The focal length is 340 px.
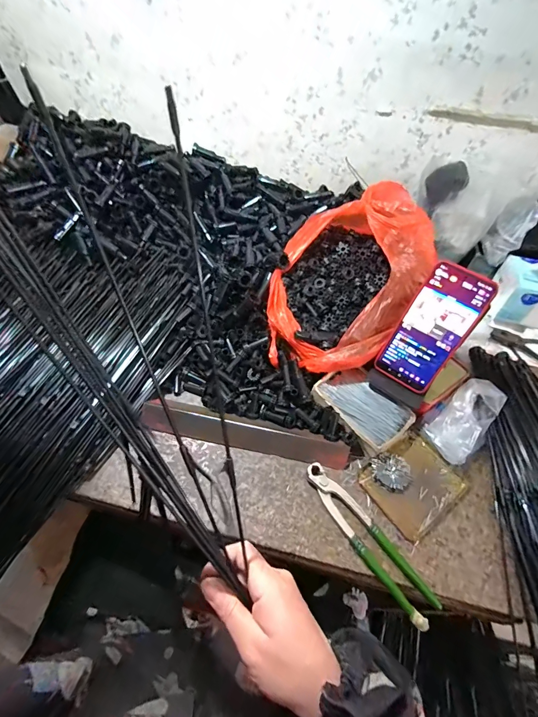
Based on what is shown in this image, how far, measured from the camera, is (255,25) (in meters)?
0.526

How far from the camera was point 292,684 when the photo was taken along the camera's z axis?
222 mm

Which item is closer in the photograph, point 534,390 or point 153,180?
point 534,390

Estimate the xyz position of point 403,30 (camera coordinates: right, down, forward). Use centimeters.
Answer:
(19.7, -47.9, 49.6)

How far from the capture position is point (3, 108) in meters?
0.683

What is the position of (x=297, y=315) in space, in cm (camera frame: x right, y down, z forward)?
(4.4, -6.6, 51.8)

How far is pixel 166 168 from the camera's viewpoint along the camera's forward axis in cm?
68.1

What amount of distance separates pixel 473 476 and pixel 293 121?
664mm

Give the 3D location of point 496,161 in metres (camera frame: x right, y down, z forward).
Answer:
(0.398, -0.346, 0.594)

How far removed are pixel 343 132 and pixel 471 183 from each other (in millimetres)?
244

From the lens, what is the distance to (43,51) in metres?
0.617

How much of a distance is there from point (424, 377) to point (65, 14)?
82.5 centimetres

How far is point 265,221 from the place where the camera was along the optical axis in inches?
25.95

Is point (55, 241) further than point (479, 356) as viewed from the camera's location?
Yes

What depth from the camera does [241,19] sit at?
1.718 feet

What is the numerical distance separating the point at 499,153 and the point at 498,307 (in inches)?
10.53

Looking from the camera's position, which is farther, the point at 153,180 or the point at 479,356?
the point at 153,180

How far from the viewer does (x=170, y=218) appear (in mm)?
683

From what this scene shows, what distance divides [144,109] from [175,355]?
51.7 cm

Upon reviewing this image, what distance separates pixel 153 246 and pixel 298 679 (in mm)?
675

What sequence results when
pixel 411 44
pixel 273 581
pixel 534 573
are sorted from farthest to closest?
pixel 411 44
pixel 534 573
pixel 273 581

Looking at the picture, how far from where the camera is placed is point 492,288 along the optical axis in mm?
390

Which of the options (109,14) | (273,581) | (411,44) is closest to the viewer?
(273,581)
